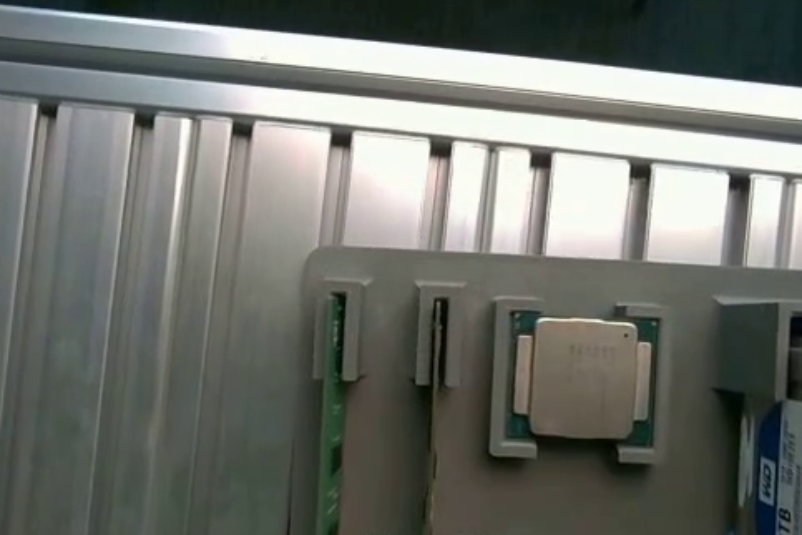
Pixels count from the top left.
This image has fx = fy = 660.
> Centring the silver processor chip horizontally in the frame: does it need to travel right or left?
left
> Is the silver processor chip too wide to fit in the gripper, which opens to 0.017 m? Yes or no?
yes
